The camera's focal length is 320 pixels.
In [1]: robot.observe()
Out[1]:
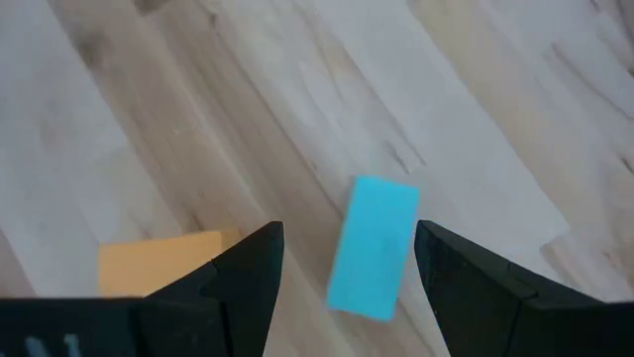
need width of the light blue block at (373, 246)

3.1 cm

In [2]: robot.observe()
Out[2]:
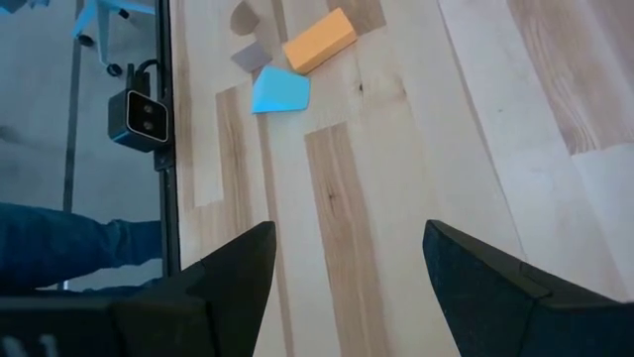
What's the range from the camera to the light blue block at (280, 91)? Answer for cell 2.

27.5 cm

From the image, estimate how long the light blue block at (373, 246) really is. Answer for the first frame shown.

6.0 cm

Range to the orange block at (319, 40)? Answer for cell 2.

27.5 cm

